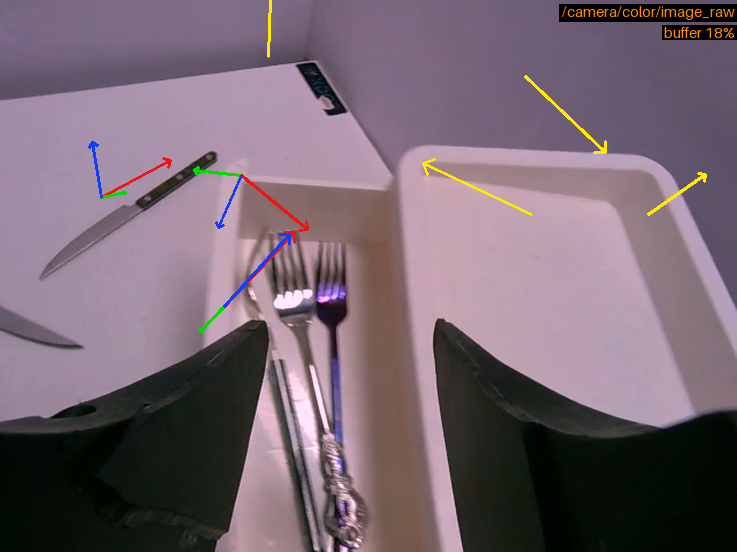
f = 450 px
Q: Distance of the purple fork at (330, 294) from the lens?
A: 31.9 centimetres
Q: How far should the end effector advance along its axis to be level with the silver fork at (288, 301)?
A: 10.7 centimetres
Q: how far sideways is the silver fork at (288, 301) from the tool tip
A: 5.0 centimetres left
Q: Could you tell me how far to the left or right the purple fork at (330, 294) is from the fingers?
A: 2.1 centimetres left
